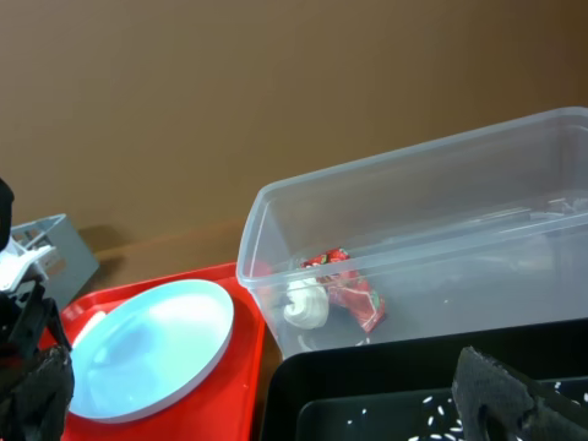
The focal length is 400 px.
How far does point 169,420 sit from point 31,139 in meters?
0.51

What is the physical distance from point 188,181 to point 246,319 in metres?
0.29

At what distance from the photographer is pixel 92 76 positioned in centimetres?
54.7

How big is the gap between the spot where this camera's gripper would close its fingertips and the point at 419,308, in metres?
0.21

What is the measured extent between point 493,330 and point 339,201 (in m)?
0.21

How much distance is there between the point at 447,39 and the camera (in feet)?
1.68

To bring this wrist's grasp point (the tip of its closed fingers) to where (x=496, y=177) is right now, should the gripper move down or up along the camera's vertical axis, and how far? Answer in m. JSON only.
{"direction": "up", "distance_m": 0.078}

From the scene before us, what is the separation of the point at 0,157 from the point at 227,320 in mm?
514

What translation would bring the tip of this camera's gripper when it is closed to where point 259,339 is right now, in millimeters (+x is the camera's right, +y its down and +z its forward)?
(-24, 72, 260)

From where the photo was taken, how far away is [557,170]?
1.329 ft

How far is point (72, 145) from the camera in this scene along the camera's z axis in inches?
23.47

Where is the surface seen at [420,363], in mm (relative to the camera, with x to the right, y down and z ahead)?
(85, 96, 275)

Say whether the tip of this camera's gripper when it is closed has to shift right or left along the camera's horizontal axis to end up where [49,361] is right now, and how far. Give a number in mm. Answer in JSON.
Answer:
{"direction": "left", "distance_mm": 45}

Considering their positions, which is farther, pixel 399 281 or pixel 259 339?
pixel 259 339

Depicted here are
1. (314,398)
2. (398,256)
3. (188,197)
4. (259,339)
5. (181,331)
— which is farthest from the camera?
(188,197)

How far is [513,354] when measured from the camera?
10.39 inches

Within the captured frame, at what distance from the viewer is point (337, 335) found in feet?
1.00

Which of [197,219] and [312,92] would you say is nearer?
[312,92]

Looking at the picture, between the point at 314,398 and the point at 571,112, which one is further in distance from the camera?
the point at 571,112

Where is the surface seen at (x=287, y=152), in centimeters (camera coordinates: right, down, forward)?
(-1.1, -10.0, 58.8)

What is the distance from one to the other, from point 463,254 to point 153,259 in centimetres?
47.1

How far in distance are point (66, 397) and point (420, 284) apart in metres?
0.23

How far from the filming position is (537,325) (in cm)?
25.6

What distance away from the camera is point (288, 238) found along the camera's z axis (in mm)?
445

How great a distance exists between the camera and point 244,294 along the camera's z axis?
44.4cm

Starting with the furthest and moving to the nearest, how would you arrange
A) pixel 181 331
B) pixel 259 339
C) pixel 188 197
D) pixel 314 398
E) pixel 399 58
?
pixel 188 197
pixel 399 58
pixel 181 331
pixel 259 339
pixel 314 398

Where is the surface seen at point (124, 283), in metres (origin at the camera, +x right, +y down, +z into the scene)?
(-0.244, 0.091, 0.554)
